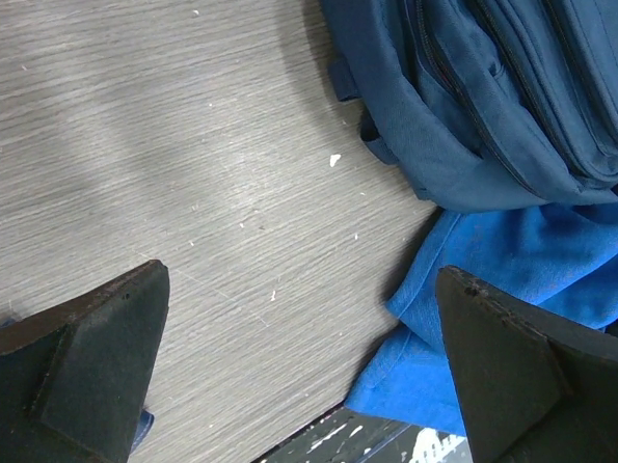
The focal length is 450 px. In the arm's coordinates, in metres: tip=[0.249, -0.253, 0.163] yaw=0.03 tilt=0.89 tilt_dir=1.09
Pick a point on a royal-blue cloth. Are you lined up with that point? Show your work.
Royal-blue cloth: pixel (582, 260)
Going straight down, the gripper lands at: (178, 220)
Error right in the picture ≈ 0.289 m
Error up in the picture ≈ -0.041 m
Picture right, in the arm's axes = (cos(yaw), sin(yaw)) = (cos(0.03), sin(0.03)) = (1.000, 0.030)
Picture up, in the arm's axes = (-sin(yaw), cos(yaw)) = (-0.030, 1.000)
Move = error right × picture right + error up × picture up = 0.289 × (1.000, 0.030) + (-0.041) × (-0.030, 1.000) = (0.290, -0.032) m
Target = tip + move = (0.249, -0.253) + (0.290, -0.032) = (0.539, -0.285) m
Distance to move = √(0.290² + (-0.032)²) = 0.292 m
Lined up (within 0.02 m)? 0.292 ≥ 0.02, so no
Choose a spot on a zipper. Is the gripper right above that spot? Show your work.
Zipper: pixel (447, 79)
Going straight down, the gripper lands at: (178, 220)
Error right in the picture ≈ 0.136 m
Error up in the picture ≈ 0.083 m
Picture right, in the arm's axes = (cos(yaw), sin(yaw)) = (cos(0.03), sin(0.03)) = (1.000, 0.030)
Picture up, in the arm's axes = (-sin(yaw), cos(yaw)) = (-0.030, 1.000)
Move = error right × picture right + error up × picture up = 0.136 × (1.000, 0.030) + 0.083 × (-0.030, 1.000) = (0.134, 0.087) m
Target = tip + move = (0.249, -0.253) + (0.134, 0.087) = (0.383, -0.166) m
Distance to move = √(0.134² + 0.087²) = 0.160 m
Lined up (within 0.02 m)? 0.160 ≥ 0.02, so no
